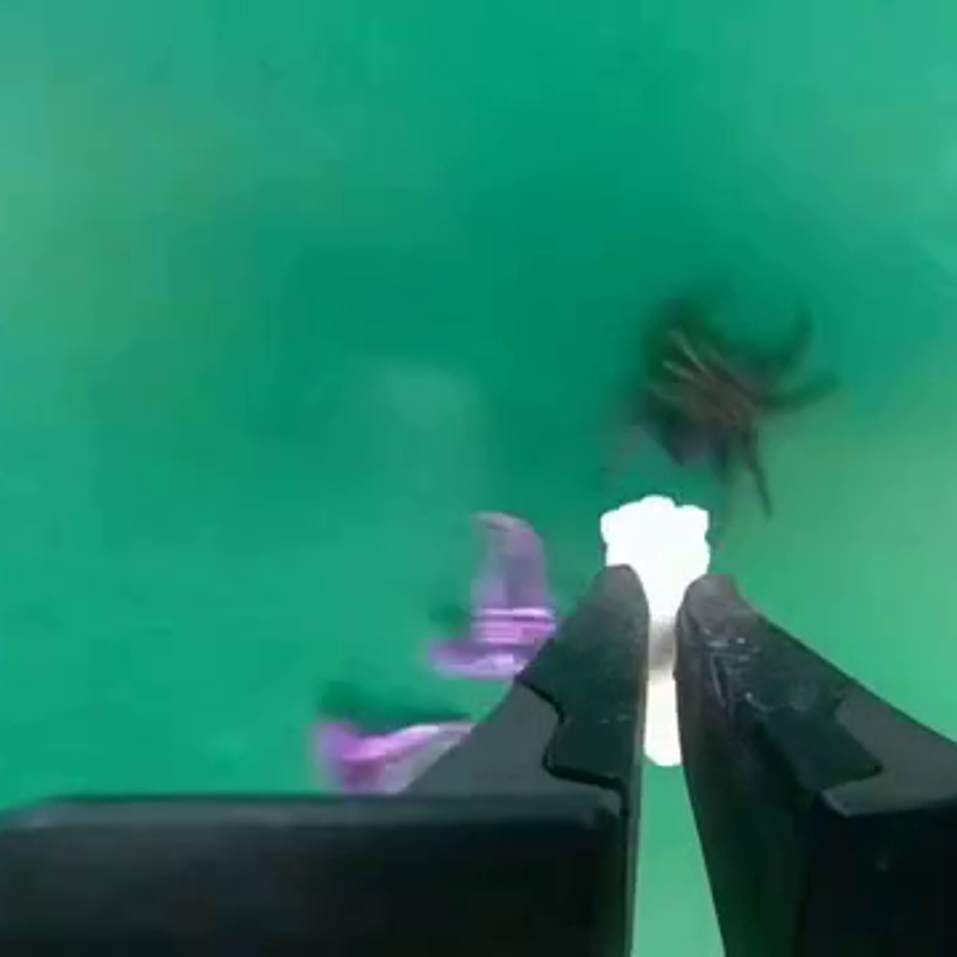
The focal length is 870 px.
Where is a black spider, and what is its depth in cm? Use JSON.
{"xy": [713, 386], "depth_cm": 12.1}
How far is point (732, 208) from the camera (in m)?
0.112
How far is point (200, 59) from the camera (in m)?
0.104
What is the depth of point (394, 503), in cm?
12.7
